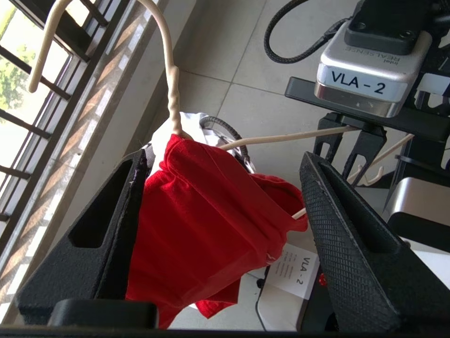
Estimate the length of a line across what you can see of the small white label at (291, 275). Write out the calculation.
Real size ≈ 10.2 cm
Edges: (286, 291), (301, 248)
Apparent size = sqrt((301 - 286)^2 + (291 - 248)^2) = 46 px
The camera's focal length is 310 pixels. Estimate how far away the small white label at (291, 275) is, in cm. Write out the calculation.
Distance = focal length * real size / apparent size = 310 * 10.2 / 46 = 68.7 cm
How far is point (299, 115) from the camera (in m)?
1.054
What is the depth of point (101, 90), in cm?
96.1
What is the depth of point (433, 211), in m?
0.409
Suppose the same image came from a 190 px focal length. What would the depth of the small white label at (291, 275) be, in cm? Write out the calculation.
Distance = focal length * real size / apparent size = 190 * 10.2 / 46 = 42.1 cm
